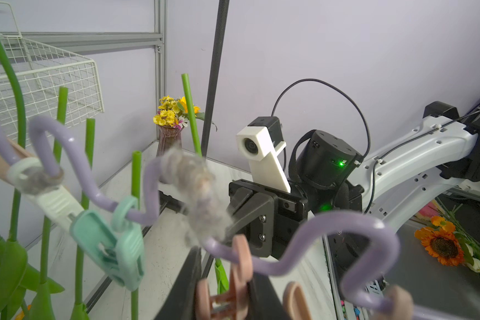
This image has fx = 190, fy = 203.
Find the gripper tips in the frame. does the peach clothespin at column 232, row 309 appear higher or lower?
lower
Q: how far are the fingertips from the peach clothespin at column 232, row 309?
roughly 2.4 centimetres
